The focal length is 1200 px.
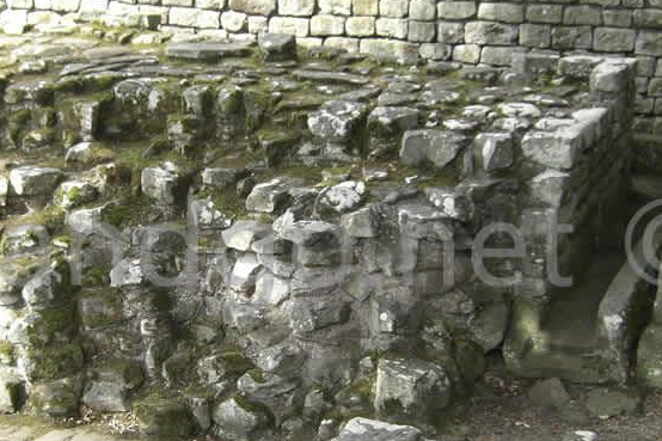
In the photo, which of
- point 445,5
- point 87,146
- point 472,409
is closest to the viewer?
point 472,409

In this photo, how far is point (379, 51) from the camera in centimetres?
1114

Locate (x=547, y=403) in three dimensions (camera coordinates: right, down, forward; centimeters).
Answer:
(97, 82, 544)

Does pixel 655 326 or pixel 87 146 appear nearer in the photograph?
pixel 655 326

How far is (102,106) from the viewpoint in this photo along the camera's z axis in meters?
6.66

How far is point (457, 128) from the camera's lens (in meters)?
5.91

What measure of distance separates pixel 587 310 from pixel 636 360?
0.41m

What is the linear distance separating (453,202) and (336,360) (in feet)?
2.93

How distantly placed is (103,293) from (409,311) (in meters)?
1.56

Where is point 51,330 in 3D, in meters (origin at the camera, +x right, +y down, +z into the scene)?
(-1.39, 0.55, 5.87)

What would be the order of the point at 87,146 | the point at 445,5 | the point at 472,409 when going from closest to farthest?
the point at 472,409
the point at 87,146
the point at 445,5

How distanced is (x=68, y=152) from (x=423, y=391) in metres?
2.50

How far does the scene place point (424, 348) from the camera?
548 cm

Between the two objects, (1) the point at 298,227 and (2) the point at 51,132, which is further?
(2) the point at 51,132

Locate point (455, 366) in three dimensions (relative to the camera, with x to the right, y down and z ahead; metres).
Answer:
(0.56, 0.66, 5.44)

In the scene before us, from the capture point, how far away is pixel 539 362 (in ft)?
18.3

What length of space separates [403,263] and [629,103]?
7.23ft

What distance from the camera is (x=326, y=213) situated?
5683 mm

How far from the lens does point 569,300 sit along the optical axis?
5888mm

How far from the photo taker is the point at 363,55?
7.80 meters

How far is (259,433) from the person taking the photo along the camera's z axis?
212 inches

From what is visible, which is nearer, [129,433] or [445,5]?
[129,433]

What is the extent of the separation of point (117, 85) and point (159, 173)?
0.92m
